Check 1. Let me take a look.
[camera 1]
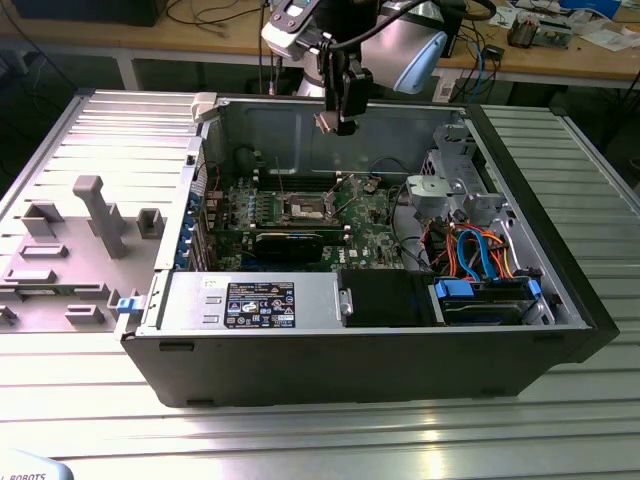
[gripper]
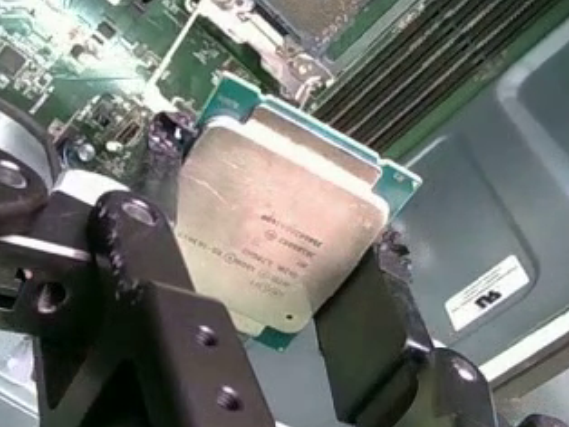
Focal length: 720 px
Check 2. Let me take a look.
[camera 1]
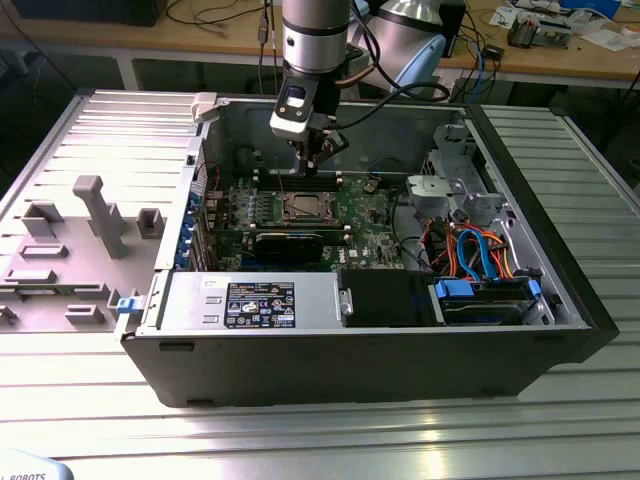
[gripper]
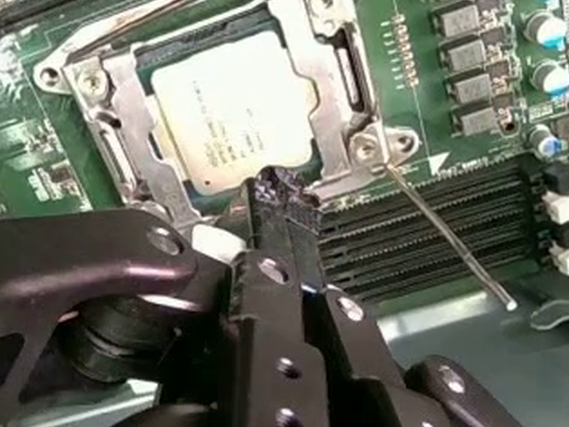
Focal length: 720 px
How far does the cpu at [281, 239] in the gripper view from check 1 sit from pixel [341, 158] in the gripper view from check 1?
2.0 centimeters
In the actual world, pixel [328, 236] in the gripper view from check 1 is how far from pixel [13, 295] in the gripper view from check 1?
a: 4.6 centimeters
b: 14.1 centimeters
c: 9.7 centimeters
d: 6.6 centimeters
d
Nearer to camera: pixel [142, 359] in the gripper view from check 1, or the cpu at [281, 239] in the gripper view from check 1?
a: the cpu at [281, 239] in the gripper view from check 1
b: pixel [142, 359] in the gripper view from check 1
b
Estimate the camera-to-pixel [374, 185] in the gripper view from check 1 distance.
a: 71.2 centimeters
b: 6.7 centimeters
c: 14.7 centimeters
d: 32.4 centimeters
c
